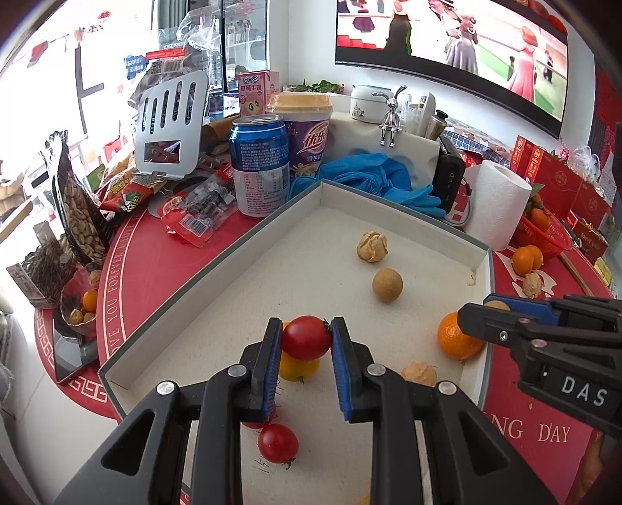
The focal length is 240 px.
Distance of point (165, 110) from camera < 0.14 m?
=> no
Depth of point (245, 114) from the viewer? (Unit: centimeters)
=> Maybe 27.1 cm.
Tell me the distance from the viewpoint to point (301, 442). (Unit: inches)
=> The depth is 4.4 in.
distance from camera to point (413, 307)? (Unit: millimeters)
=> It's 182 mm away.
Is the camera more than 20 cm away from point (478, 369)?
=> no
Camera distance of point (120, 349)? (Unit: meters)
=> Approximately 0.114 m.
